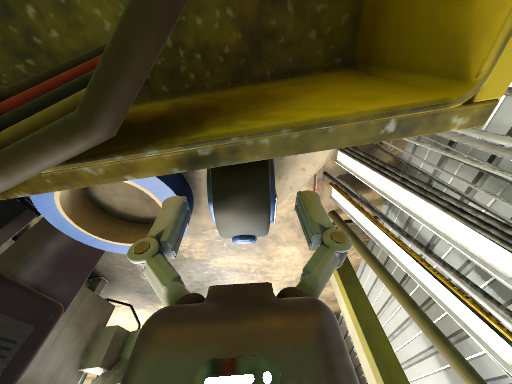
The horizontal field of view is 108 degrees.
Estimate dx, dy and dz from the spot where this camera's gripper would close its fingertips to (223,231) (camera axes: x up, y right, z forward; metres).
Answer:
(-0.016, -0.011, -0.010)

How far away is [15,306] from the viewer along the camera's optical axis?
27.6cm

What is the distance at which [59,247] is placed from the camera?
14.25 inches

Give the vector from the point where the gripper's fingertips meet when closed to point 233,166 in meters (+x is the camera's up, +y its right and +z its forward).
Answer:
(0.020, -0.003, -0.022)

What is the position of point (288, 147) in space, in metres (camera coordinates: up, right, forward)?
(0.015, 0.011, 0.065)

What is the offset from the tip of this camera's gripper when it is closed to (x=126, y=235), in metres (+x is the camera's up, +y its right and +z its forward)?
(-0.035, -0.117, 0.062)

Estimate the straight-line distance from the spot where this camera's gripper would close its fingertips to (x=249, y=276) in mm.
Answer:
1562

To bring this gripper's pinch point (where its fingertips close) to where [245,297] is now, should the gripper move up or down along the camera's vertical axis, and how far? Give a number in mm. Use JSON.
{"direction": "down", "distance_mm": 26}

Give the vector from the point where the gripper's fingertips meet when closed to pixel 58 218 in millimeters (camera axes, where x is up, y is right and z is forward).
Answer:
(-14, -151, 32)

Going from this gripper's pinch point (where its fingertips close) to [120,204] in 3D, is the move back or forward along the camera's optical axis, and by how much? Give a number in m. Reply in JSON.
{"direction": "forward", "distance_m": 0.058}

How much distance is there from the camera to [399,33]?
0.259 feet

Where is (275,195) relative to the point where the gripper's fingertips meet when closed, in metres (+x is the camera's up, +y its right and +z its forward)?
(0.005, 0.019, -0.014)

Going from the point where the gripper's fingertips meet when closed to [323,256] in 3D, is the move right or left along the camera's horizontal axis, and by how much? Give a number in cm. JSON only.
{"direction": "right", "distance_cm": 3.7}

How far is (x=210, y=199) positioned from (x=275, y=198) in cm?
3.6

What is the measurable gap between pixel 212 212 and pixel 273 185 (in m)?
0.038

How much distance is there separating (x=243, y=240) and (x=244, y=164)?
0.047 m

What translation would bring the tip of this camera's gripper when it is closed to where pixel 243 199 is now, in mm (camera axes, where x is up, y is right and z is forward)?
(3, 2, -21)

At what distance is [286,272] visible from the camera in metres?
1.518

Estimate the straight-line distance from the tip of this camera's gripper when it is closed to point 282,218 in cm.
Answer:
102.4

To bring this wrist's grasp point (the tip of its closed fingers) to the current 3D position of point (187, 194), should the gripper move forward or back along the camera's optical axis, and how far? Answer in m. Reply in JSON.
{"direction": "forward", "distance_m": 0.042}
